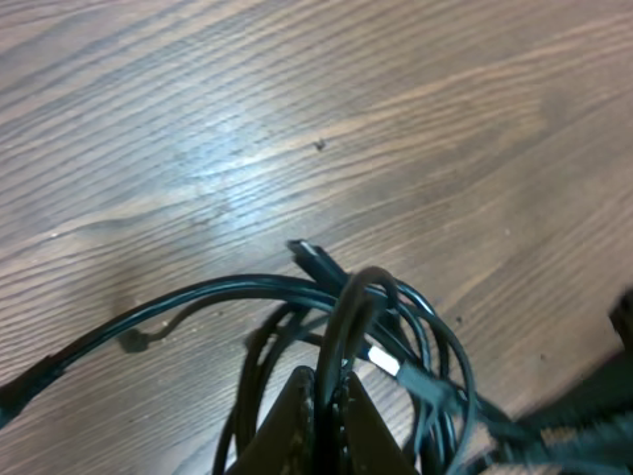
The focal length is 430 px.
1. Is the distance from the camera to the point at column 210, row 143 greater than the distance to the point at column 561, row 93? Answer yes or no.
No.
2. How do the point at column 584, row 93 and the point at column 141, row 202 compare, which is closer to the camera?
The point at column 141, row 202.
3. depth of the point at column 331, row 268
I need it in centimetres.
32 centimetres.
